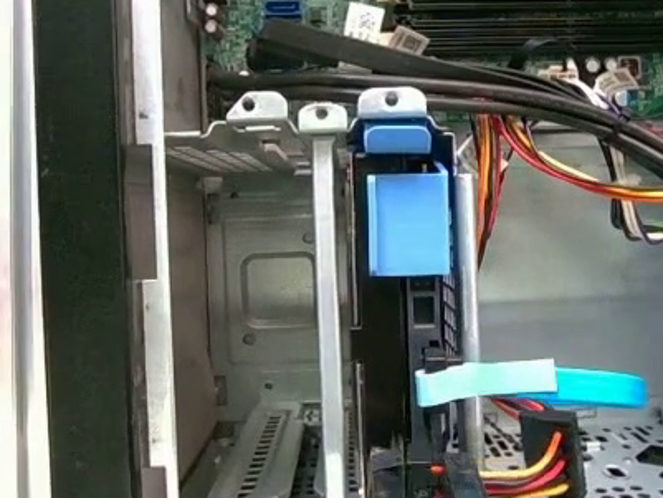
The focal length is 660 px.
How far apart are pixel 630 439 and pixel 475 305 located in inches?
6.84

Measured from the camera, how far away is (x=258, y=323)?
12.78 inches

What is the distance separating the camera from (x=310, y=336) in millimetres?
324

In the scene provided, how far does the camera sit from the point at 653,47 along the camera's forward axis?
296 millimetres

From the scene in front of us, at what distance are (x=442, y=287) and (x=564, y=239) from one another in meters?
0.175

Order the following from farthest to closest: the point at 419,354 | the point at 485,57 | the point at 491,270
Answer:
1. the point at 491,270
2. the point at 485,57
3. the point at 419,354

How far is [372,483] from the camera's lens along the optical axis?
0.560 ft

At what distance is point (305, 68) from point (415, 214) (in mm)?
112

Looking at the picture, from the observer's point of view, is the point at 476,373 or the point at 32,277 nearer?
the point at 476,373

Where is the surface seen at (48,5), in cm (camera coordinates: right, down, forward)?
(-6.4, -5.5, 15.1)

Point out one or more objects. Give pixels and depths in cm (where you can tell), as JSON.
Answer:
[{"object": "drive cage", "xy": [271, 310], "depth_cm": 32.4}, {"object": "disk", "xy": [405, 310], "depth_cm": 17.3}, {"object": "light blue data cable", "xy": [526, 386]}, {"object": "red-and-yellow power leads", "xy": [531, 485], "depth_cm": 16.6}]

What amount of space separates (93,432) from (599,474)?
202 millimetres

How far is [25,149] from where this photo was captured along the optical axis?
33.0cm

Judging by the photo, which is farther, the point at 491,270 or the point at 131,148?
the point at 491,270

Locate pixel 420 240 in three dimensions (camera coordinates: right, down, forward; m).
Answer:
(0.023, -0.002, 0.167)

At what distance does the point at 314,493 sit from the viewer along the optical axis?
0.727ft

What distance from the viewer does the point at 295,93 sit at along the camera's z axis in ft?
0.822

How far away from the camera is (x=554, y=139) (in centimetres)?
31.7
